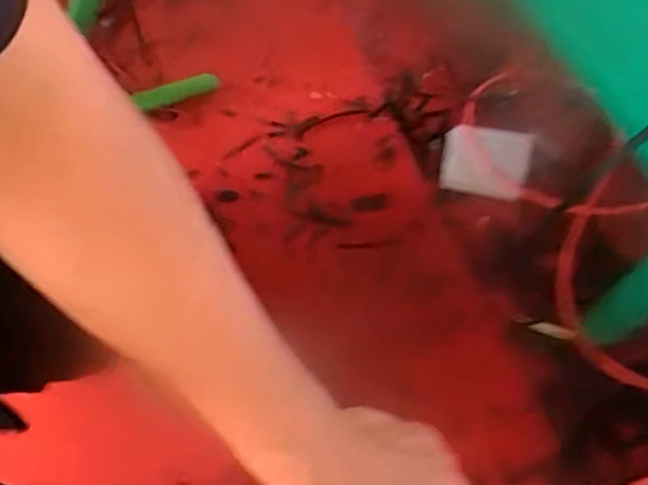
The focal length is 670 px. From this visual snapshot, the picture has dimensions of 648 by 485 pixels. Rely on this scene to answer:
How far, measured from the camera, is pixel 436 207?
105.4cm

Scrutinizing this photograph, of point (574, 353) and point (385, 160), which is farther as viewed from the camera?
point (385, 160)

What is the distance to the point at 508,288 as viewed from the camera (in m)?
0.99

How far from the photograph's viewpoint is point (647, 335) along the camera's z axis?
3.232 feet

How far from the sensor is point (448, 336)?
38.89 inches

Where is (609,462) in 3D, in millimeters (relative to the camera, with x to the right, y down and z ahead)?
(387, 299, 912)

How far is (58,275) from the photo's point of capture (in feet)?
0.82

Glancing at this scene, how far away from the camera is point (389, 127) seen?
44.00 inches

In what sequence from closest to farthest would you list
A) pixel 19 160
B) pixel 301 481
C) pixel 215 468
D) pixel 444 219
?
pixel 19 160 < pixel 301 481 < pixel 215 468 < pixel 444 219

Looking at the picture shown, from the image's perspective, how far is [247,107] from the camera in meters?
1.14

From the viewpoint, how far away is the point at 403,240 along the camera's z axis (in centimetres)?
104.1

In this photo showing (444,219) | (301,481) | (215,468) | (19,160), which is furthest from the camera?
(444,219)

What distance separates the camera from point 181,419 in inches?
37.48

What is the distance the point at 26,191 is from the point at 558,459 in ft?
2.83

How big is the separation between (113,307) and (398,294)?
79.1cm

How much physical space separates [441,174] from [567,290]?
0.26m

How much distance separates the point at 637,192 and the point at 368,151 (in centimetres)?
41.1

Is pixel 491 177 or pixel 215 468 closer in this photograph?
pixel 215 468

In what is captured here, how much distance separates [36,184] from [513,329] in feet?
2.78

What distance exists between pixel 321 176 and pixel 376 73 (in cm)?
22.5

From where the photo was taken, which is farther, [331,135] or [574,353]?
[331,135]

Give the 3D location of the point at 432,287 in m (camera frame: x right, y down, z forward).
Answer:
(0.164, 0.068, 1.016)

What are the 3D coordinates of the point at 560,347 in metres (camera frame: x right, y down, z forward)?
(0.340, 0.152, 0.968)
